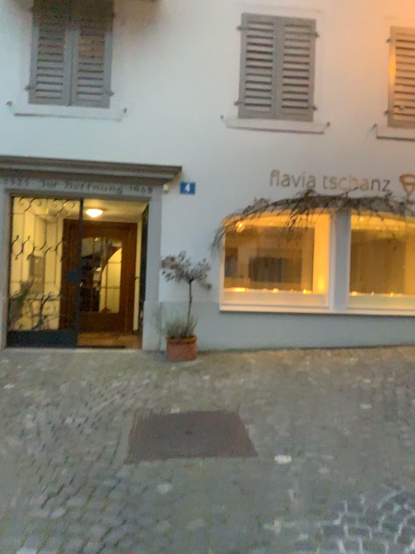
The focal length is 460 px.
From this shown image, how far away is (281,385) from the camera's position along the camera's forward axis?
4.55 m

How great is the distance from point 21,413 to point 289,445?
7.21 feet

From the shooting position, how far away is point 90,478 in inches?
106

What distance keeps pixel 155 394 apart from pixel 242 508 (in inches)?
81.6

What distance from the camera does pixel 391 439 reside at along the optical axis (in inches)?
128

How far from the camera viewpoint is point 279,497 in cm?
246

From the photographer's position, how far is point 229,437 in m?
3.30

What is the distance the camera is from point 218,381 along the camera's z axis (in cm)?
472

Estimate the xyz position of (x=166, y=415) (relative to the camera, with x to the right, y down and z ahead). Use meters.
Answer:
(-0.33, 1.18, 3.74)

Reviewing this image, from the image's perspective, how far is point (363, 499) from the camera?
8.00 feet

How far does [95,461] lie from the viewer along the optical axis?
9.58 ft

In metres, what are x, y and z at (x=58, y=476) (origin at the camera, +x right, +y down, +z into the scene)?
(-0.89, 1.23, 2.73)

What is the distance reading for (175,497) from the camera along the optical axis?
2461 mm

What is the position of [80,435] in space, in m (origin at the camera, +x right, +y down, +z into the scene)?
(-0.93, 1.20, 3.34)
